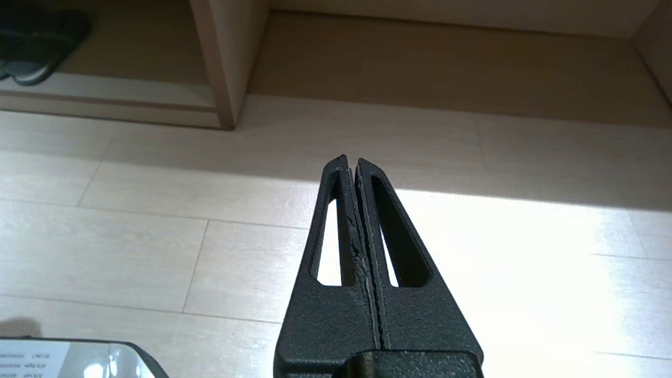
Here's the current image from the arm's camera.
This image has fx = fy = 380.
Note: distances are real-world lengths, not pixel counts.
Any idea how far the point at (112, 97) is from the point at (57, 52)? Round it.
Answer:
Approx. 22 cm.
Looking at this photo, what's the depth of the point at (57, 52)? Round it.
Answer:
Approx. 93 cm.
For this image, is the camera closer to the point at (205, 325) or not, when compared with the point at (109, 23)?
Answer:
Yep.
Which object, the point at (112, 97) or the point at (17, 289), has more distance to the camera?
Answer:
The point at (112, 97).
the depth at the point at (384, 20)? Round it.
Answer:
Approx. 123 cm.
